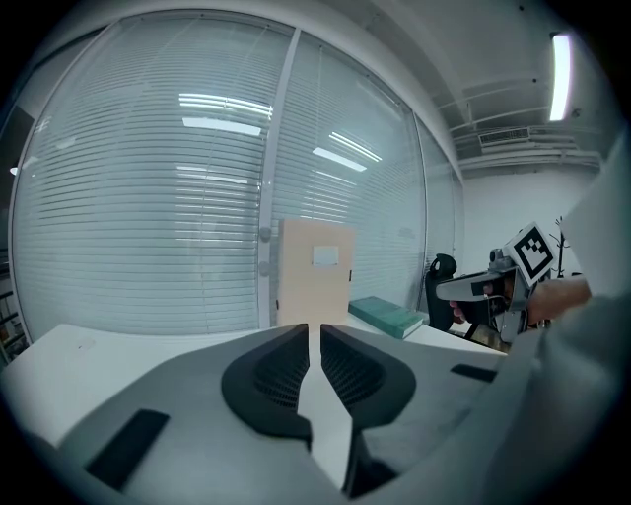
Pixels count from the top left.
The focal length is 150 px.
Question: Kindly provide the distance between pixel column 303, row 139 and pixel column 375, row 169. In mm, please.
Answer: 377 millimetres.

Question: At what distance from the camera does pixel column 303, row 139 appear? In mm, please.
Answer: 441 millimetres.

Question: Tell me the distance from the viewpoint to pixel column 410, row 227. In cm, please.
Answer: 82.6 centimetres.

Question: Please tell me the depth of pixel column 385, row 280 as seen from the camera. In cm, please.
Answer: 72.2 centimetres.

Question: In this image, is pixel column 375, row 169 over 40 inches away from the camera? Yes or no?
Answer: No.

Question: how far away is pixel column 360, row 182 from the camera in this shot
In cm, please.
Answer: 58.4 centimetres.

